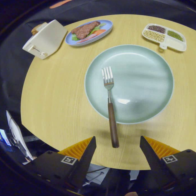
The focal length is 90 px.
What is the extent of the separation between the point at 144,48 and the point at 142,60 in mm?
39

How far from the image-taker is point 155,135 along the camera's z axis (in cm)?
16.2

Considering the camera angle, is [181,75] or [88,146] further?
[181,75]

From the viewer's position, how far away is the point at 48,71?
31.4 centimetres

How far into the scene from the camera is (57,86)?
276mm

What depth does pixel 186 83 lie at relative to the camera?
144 millimetres

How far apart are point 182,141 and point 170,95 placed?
0.159m

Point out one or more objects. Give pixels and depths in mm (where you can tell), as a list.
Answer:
- round wooden table (56, 94): 274 mm
- pale green plate (145, 66): 185 mm
- cream toaster (46, 38)

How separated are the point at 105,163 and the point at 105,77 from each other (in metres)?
0.278

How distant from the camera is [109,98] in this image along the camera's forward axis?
0.187 meters

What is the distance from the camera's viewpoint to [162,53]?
17.8cm

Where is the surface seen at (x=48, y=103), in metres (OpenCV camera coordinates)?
(-0.179, 0.021, 0.283)

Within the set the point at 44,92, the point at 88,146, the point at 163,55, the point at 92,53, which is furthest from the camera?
the point at 44,92

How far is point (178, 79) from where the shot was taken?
15.5 centimetres

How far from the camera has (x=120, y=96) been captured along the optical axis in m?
0.198

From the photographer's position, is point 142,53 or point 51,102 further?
point 51,102

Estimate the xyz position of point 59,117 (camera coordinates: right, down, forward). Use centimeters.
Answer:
(-12.3, 6.7, 25.8)

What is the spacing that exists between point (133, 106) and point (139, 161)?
0.180 m
